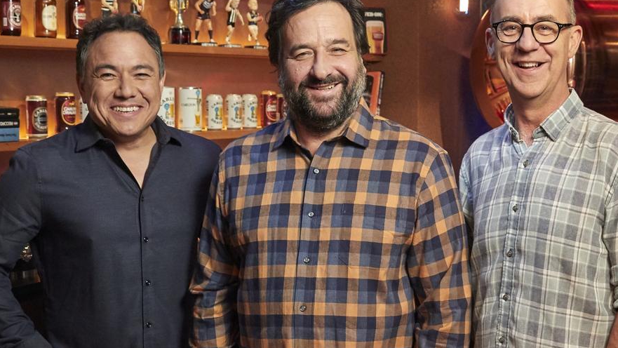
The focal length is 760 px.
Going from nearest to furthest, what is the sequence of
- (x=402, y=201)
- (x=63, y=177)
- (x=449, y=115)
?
(x=402, y=201) < (x=63, y=177) < (x=449, y=115)

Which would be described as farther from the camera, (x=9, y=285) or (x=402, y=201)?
(x=9, y=285)

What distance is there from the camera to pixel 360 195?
1.57 m

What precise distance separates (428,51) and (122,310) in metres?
3.13

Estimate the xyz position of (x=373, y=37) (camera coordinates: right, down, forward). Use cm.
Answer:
(38, -81, 454)

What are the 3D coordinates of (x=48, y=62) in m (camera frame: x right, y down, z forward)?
(-1.16, -0.50, 3.41)

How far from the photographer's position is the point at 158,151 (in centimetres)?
193

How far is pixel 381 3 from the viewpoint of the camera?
4694mm

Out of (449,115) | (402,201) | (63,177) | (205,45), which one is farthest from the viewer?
(449,115)

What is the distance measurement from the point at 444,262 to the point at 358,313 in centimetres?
20

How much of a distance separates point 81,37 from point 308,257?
835 mm

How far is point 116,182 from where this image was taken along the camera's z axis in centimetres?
187

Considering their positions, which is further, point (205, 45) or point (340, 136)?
point (205, 45)

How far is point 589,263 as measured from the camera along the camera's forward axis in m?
1.59

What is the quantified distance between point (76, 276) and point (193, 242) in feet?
0.94

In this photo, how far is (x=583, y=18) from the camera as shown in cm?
395

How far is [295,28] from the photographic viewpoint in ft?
5.27

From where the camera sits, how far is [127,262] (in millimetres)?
1822

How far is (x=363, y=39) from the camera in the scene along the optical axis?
1688 mm

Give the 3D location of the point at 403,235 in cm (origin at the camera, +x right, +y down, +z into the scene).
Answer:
(19, 12, 154)

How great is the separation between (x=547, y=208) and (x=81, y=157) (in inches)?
43.4

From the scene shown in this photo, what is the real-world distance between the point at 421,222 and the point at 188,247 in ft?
2.08

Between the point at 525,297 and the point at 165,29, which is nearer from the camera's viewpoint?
the point at 525,297
